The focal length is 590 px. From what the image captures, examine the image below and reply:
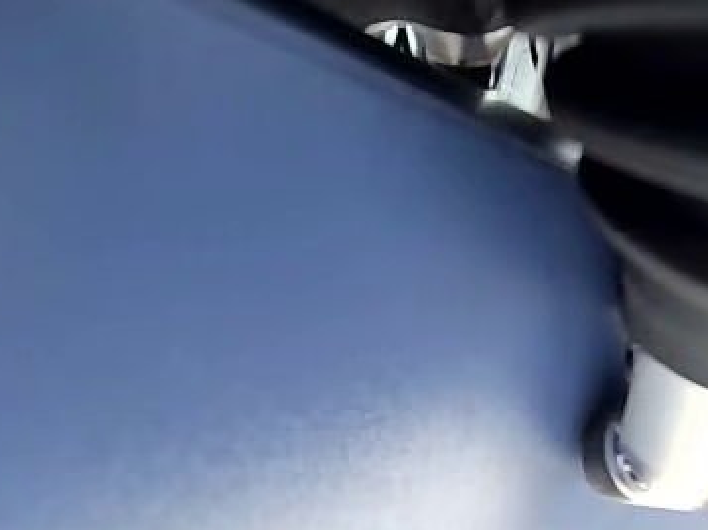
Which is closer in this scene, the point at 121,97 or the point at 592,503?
the point at 121,97

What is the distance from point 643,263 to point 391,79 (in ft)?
0.125

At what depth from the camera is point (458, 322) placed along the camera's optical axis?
0.299ft

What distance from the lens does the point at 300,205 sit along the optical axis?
0.078 m

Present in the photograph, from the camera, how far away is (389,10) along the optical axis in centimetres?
7.3

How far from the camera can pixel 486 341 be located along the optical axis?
9.4 centimetres

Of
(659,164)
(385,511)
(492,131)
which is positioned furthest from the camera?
(385,511)

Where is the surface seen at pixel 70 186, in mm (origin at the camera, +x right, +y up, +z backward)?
(-31, 8, -73)

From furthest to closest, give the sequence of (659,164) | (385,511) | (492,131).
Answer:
(385,511)
(492,131)
(659,164)

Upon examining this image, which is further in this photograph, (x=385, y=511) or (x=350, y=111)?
(x=385, y=511)

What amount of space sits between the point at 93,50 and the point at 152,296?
0.028 metres

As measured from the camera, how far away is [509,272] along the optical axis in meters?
0.090

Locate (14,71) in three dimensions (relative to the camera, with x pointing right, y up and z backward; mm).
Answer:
(-34, 19, -69)

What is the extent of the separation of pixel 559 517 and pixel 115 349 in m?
0.092

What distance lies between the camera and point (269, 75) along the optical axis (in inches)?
2.84

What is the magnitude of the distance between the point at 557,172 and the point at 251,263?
4.4 cm

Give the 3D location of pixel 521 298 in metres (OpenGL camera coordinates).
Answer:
(0.027, -0.005, -0.093)

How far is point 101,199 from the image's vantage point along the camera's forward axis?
0.242 ft

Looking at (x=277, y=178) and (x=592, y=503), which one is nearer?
(x=277, y=178)

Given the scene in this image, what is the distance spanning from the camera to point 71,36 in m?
0.068

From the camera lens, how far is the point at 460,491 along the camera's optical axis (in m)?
0.106

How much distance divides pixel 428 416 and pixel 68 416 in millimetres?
52
